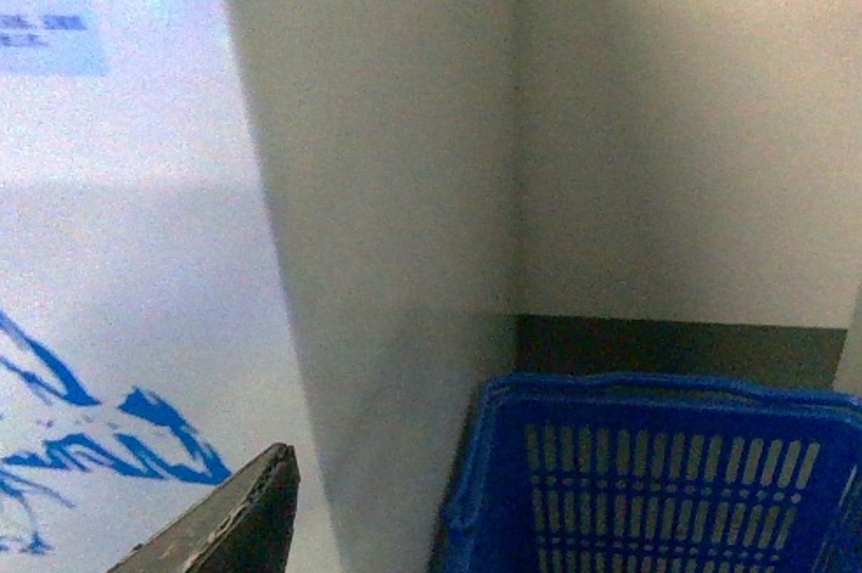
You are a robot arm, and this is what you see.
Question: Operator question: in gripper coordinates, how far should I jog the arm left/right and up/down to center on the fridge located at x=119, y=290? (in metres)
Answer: left 0.137 m, then down 0.035 m

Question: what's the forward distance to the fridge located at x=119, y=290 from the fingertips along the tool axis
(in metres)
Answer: 0.121 m

